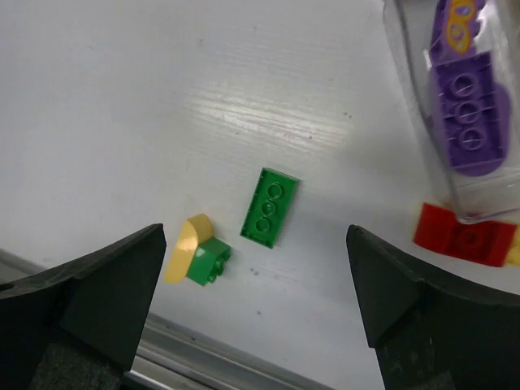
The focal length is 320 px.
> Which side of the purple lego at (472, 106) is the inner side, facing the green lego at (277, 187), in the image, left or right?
left
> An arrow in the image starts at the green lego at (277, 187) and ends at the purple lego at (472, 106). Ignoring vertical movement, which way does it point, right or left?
right
